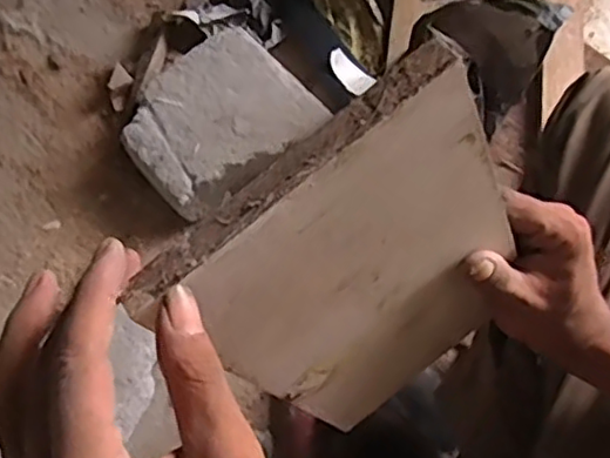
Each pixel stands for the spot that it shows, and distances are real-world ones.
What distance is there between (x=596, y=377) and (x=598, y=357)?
17 mm

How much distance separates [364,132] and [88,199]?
2.110 feet

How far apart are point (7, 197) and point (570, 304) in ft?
2.193

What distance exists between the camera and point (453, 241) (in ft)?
1.175

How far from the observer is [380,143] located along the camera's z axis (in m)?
0.266

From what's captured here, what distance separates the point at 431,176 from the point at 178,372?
0.132 meters

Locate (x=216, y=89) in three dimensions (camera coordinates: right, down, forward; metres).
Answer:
(-0.101, -0.159, 0.828)

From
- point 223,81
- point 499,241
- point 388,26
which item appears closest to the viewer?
point 499,241

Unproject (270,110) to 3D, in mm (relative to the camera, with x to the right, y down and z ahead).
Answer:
(-39, -133, 815)

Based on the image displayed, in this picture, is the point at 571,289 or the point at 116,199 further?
the point at 116,199

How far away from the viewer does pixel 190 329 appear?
259 mm

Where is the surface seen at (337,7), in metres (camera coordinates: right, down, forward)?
(0.041, -0.282, 0.922)

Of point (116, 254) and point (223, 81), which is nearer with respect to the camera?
point (116, 254)

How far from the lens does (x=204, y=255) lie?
10.20 inches

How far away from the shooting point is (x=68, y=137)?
870mm

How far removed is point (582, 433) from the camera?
46.5 cm

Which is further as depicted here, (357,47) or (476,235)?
(357,47)

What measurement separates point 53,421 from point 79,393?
1.2 centimetres

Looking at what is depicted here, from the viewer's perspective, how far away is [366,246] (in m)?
0.316

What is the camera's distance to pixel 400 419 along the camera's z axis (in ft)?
2.435

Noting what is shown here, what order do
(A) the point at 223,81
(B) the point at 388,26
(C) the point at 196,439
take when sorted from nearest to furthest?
(C) the point at 196,439 → (A) the point at 223,81 → (B) the point at 388,26

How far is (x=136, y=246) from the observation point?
83.1 centimetres

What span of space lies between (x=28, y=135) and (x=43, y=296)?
65.6 cm
